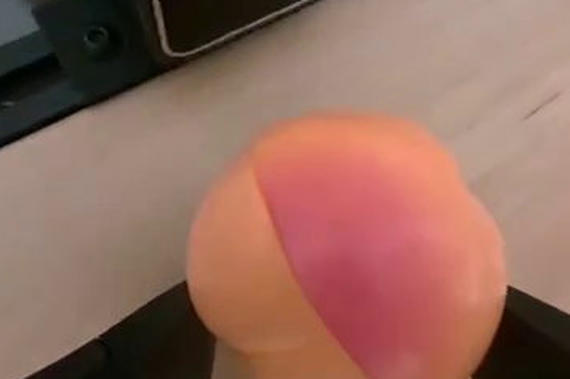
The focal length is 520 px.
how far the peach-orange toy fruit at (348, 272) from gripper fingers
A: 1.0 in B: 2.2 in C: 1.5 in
C
